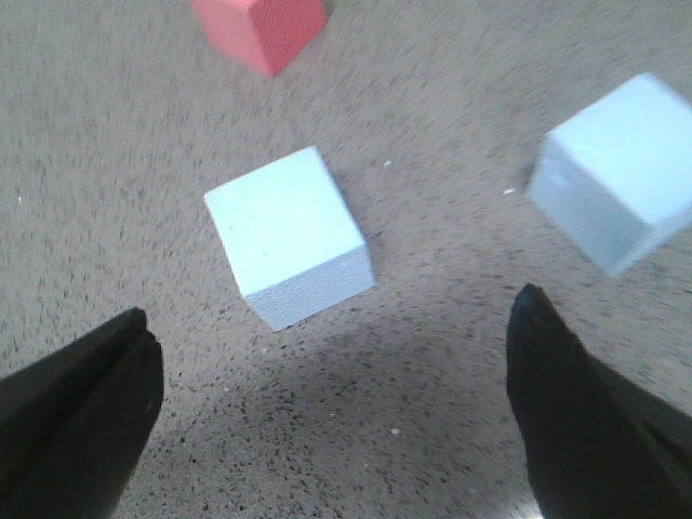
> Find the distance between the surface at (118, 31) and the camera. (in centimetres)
Looks like 40.3 cm.
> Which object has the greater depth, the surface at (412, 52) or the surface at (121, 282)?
That would be the surface at (412, 52).
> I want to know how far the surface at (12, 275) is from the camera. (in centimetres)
That's 31.8 cm.
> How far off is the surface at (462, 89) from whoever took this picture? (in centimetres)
About 33.8 cm.
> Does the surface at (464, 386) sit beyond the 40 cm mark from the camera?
no
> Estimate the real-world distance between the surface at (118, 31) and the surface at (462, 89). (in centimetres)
About 26.1 cm, straight-line.
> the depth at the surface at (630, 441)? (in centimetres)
7.0 cm.
